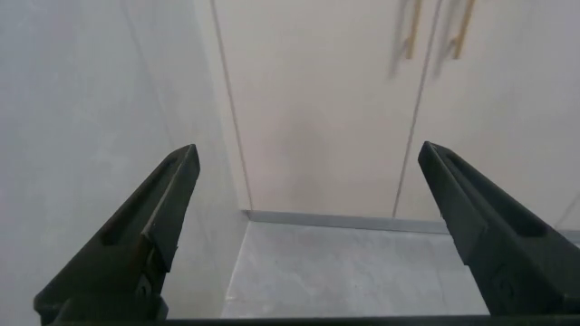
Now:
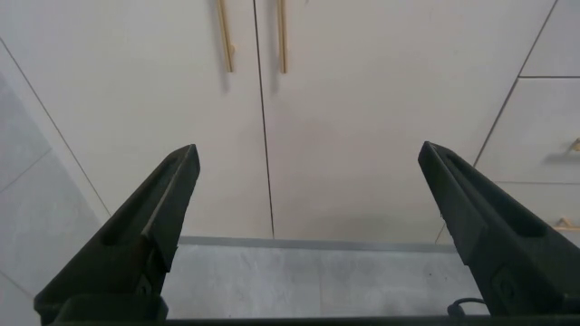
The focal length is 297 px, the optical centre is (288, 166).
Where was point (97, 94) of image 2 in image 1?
[276, 80]
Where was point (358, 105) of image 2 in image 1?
[508, 92]
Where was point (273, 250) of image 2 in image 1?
[382, 232]
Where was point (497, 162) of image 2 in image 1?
out of view
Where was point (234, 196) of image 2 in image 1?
[365, 176]
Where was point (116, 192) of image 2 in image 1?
[257, 170]
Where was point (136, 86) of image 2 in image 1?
[313, 74]
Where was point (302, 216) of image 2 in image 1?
[422, 198]
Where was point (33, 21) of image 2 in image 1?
[248, 19]
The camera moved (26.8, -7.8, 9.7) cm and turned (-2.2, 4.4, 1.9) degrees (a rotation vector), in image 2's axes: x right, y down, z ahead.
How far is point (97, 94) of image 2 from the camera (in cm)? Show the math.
In image 1: (276, 80)
Lens distortion: small
With the camera's turn undone = (276, 80) rotated by (2.2, -4.4, -1.9) degrees = (250, 68)
Shift in x = 250 - 97 = 153 px
Pixels from centre = 250 - 288 = -38 px
Depth = (focal length * move right - pixels from centre * move ahead) / shift = (297 * 26.8 - (-38) * 9.7) / 153 = (7959.6 - (-368.6)) / 153 = 8328.2 / 153 = 54.4 cm
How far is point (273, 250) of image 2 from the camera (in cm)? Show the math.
In image 1: (382, 232)
Lens distortion: small
With the camera's turn undone = (382, 232) rotated by (2.2, -4.4, -1.9) degrees = (359, 216)
Shift in x = 359 - 273 = 86 px
Pixels from centre = 359 - 288 = 71 px
Depth = (focal length * move right - pixels from centre * move ahead) / shift = (297 * 26.8 - 71 * 9.7) / 86 = (7959.6 - 688.7) / 86 = 7270.9 / 86 = 84.5 cm
